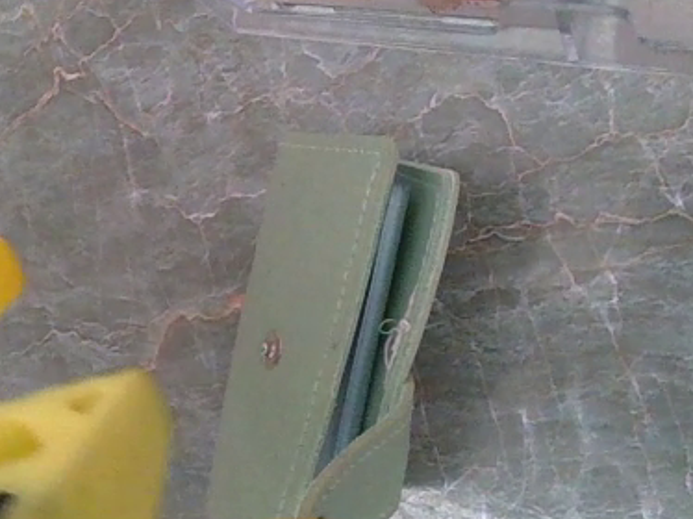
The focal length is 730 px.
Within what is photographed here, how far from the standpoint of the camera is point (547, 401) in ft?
0.609

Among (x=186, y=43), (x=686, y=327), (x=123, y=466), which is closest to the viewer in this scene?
(x=123, y=466)

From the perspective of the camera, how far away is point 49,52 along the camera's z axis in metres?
0.248

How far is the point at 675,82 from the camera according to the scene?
17.1cm

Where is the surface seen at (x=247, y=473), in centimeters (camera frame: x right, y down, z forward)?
(-2.4, 5.2, 17.2)

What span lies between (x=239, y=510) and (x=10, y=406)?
0.280ft

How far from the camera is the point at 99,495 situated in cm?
9.6

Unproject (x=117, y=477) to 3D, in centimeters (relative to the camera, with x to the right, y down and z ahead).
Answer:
(-3.3, 3.2, 10.2)

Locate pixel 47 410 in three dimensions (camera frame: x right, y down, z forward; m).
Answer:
(-0.044, 0.022, 0.102)

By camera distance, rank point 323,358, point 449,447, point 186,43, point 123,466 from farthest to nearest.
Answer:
point 186,43
point 449,447
point 323,358
point 123,466

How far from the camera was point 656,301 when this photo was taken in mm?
175

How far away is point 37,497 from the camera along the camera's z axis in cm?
8.4

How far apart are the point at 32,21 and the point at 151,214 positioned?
0.086 metres

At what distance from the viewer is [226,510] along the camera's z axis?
0.179 metres

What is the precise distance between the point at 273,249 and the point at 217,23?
83 millimetres

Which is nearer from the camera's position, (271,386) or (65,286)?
(271,386)

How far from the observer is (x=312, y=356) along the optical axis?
0.155 metres

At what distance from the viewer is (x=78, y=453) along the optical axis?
94 millimetres

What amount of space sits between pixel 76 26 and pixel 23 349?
4.64 inches

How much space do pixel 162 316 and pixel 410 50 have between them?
0.114m

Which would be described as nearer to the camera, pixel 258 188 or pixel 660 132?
pixel 660 132

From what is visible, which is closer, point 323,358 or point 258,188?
point 323,358

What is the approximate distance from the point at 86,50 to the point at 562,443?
0.193 metres
